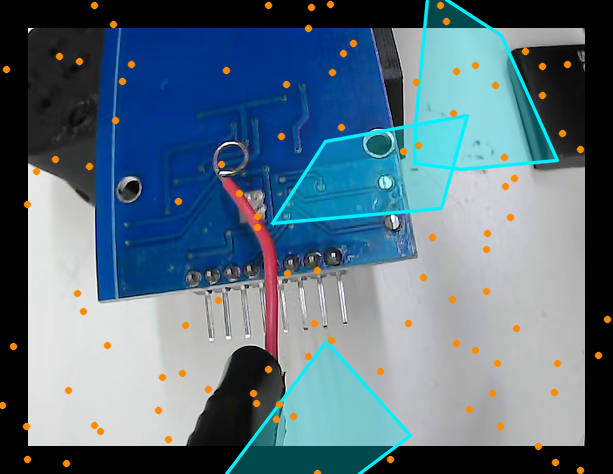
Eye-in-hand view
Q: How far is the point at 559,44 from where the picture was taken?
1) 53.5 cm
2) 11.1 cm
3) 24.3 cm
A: 3)
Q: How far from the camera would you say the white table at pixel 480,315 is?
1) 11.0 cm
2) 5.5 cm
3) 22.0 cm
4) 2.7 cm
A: 3)
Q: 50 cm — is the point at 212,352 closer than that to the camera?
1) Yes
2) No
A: 1)
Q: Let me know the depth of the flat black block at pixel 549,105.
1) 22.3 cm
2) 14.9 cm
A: 1)
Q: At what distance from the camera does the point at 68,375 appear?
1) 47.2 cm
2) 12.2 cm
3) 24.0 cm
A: 3)
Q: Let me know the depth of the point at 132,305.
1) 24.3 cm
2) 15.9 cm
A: 1)
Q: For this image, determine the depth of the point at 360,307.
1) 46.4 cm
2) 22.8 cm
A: 2)
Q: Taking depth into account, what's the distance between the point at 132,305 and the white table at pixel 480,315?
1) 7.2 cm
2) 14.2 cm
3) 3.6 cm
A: 2)
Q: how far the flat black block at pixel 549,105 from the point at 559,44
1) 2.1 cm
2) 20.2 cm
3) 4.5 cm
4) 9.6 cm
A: 3)
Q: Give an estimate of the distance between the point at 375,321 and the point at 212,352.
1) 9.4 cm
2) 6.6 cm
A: 2)
